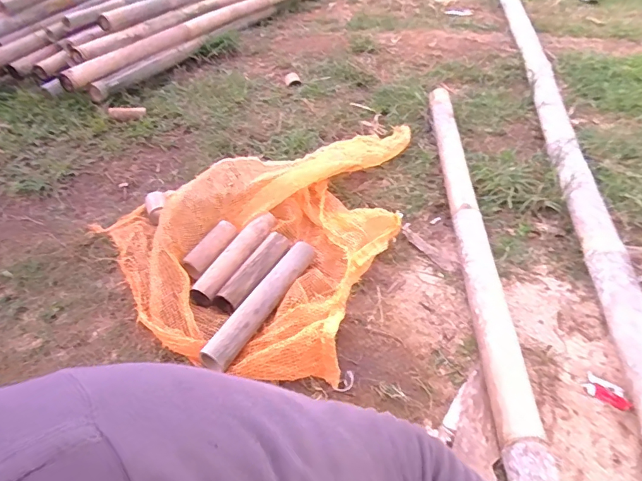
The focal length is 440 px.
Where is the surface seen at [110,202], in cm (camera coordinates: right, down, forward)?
(-66.0, -11.8, 130.9)

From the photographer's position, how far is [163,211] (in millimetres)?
1141

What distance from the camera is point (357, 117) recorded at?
66.38 inches

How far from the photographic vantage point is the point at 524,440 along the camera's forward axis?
716mm

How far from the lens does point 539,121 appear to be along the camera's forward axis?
1593 millimetres

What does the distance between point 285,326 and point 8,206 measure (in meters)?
1.027

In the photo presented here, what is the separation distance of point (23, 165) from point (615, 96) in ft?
7.211

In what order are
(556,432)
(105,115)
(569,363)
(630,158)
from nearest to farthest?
(556,432) < (569,363) < (630,158) < (105,115)

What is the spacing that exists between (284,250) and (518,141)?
37.23 inches

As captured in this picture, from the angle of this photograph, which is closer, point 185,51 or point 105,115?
point 105,115

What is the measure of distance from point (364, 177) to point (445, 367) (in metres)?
0.697

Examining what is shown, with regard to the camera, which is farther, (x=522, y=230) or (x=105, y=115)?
(x=105, y=115)

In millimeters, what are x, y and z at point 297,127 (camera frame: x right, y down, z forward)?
(-94, -433, 1663)

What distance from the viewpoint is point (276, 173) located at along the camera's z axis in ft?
4.120

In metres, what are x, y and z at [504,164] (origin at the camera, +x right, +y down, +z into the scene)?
(0.559, -0.235, 1.406)

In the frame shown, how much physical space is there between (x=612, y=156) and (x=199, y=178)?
4.069 feet

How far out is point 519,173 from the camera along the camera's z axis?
135.1 cm

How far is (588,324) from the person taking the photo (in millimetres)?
1033

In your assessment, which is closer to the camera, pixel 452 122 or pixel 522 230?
pixel 522 230

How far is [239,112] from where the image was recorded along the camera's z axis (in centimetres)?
174.4

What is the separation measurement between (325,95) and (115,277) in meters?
1.208

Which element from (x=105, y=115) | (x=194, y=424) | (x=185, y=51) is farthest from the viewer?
(x=185, y=51)

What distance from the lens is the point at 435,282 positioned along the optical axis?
1.065 metres
